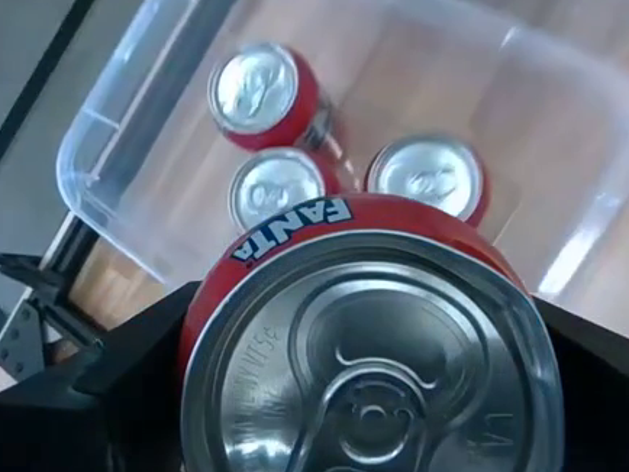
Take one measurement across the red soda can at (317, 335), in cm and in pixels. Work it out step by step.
Real size ≈ 5.8 cm
Edge pixels: (181, 335), (547, 335)
Size in the image = 547 − 181 = 366 px
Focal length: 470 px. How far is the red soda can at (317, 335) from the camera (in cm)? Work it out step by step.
Depth = focal length × real size ÷ size in the image = 470 × 5.8 ÷ 366 = 7.4 cm
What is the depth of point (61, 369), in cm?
6.6
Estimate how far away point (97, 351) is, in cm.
7.1
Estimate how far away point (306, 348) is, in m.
0.074
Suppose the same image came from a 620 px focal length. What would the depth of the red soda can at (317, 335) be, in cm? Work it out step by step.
Depth = focal length × real size ÷ size in the image = 620 × 5.8 ÷ 366 = 9.8 cm
